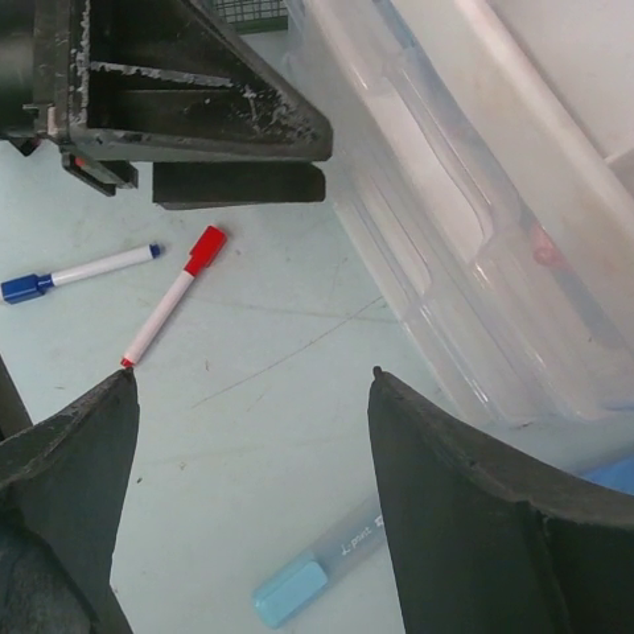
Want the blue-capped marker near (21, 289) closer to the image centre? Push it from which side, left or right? left
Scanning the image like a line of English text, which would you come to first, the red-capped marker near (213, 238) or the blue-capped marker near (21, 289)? the blue-capped marker
